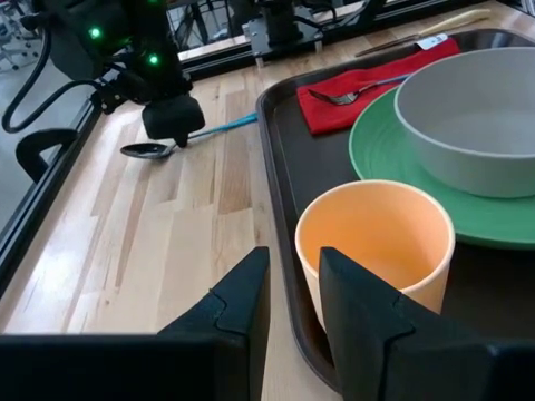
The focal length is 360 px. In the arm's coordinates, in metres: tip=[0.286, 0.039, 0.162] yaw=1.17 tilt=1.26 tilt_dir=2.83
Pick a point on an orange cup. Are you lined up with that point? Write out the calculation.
Orange cup: pixel (377, 218)
Where the gripper would land if it went straight down: below the image
Gap right in the image: about 0.040 m
Gap up in the image: about 0.113 m
Image right, in the arm's axes = (cos(yaw), sin(yaw)) = (cos(1.17), sin(1.17)) = (0.390, 0.921)
Image up, in the arm's axes = (-sin(yaw), cos(yaw)) = (-0.921, 0.390)
Move = gap right * image right + gap up * image up = 0.040 * (0.390, 0.921) + 0.113 * (-0.921, 0.390) = (-0.088, 0.081) m
New position = tip + move = (0.286, 0.039) + (-0.088, 0.081) = (0.198, 0.120) m
Length of the move = sqrt((-0.088)^2 + 0.081^2) = 0.120 m
Lined up (within 0.02 m)? 0.120 >= 0.02, so no
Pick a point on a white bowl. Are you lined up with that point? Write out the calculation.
White bowl: pixel (507, 110)
Where the gripper would land if it went straight down: below the image
Gap right in the image: about 0.204 m
Gap up in the image: about 0.268 m
Image right, in the arm's axes = (cos(yaw), sin(yaw)) = (cos(1.17), sin(1.17)) = (0.390, 0.921)
Image up, in the arm's axes = (-sin(yaw), cos(yaw)) = (-0.921, 0.390)
Move = gap right * image right + gap up * image up = 0.204 * (0.390, 0.921) + 0.268 * (-0.921, 0.390) = (-0.167, 0.292) m
New position = tip + move = (0.286, 0.039) + (-0.167, 0.292) = (0.119, 0.331) m
Length of the move = sqrt((-0.167)^2 + 0.292^2) = 0.336 m
Lined up (within 0.02 m)? 0.336 >= 0.02, so no
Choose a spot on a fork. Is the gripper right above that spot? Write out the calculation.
Fork: pixel (339, 100)
Where the gripper would land if it went straight down: below the image
Gap right in the image: about 0.051 m
Gap up in the image: about 0.384 m
Image right, in the arm's axes = (cos(yaw), sin(yaw)) = (cos(1.17), sin(1.17)) = (0.390, 0.921)
Image up, in the arm's axes = (-sin(yaw), cos(yaw)) = (-0.921, 0.390)
Move = gap right * image right + gap up * image up = 0.051 * (0.390, 0.921) + 0.384 * (-0.921, 0.390) = (-0.334, 0.197) m
New position = tip + move = (0.286, 0.039) + (-0.334, 0.197) = (-0.048, 0.236) m
Length of the move = sqrt((-0.334)^2 + 0.197^2) = 0.388 m
Lined up (within 0.02 m)? 0.388 >= 0.02, so no
